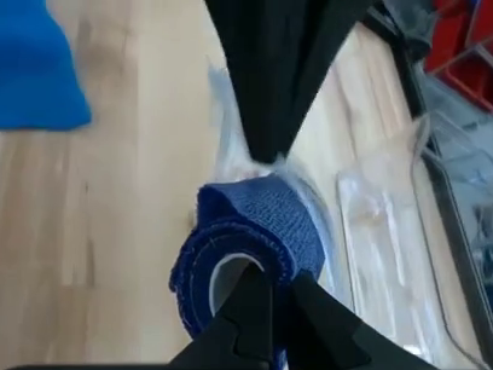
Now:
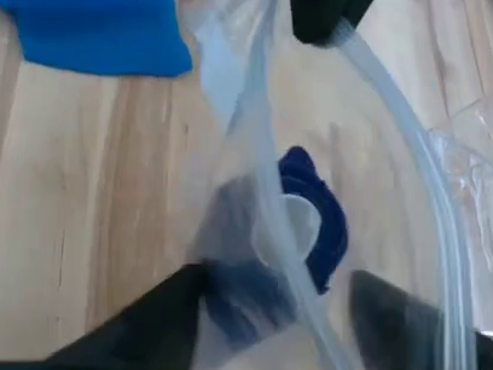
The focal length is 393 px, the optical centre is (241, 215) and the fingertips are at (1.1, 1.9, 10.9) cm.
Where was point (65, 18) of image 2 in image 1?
out of view
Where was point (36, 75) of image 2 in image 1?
out of view
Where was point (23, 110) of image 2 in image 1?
out of view
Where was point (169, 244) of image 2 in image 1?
[66, 321]
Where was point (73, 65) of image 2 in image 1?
out of view
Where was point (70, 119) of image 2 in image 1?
out of view
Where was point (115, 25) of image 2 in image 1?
out of view
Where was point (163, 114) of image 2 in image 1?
[58, 172]
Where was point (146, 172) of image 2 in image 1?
[36, 241]
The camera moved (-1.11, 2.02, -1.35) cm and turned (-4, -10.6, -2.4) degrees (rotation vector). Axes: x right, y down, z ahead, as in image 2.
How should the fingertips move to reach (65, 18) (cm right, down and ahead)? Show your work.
Match in image 1: out of view, so can't triangulate
Estimated depth ≈ 22.0 cm
Right of the camera ≈ -10.0 cm
Down from the camera ≈ -11.1 cm
Offset = (right, down, depth) − fingertips = (-10.0, -11.1, 22.0) − (1.1, 1.9, 10.9) = (-11.1, -13.0, 11.1) cm
Is that point where the fingertips would close? no
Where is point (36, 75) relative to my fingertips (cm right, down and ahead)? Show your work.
Match in image 1: out of view, so can't triangulate
Estimated depth ≈ 21.5 cm
Right of the camera = (x − centre x) × depth / focal length = (36 − 241) × 21.5 / 393 = -11.2 cm
Down from the camera = (y − centre y) × depth / focal length = (75 − 215) × 21.5 / 393 = -7.7 cm
Offset = (right, down, depth) − fingertips = (-11.2, -7.7, 21.5) − (1.1, 1.9, 10.9) = (-12.3, -9.6, 10.6) cm
Is that point where the fingertips would close? no
